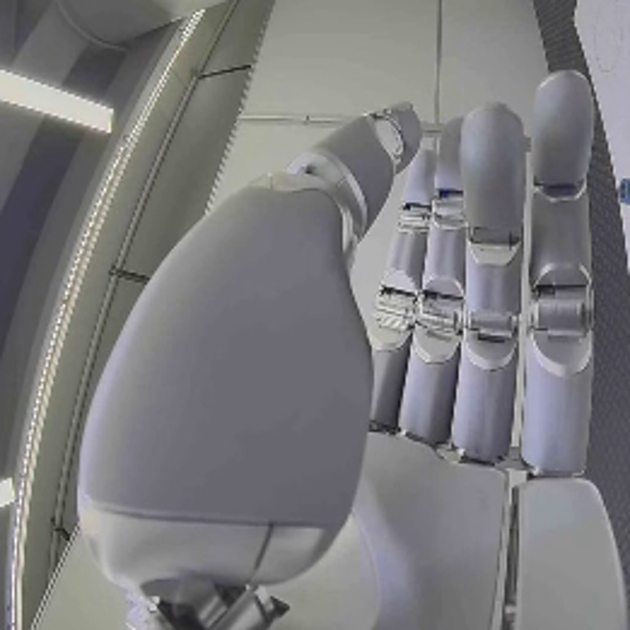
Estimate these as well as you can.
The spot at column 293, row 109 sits 124 cm from the camera.
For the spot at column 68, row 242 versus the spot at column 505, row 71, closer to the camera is the spot at column 505, row 71.
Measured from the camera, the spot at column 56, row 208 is 128 cm away.
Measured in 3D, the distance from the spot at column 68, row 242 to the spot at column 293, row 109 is 110 cm.
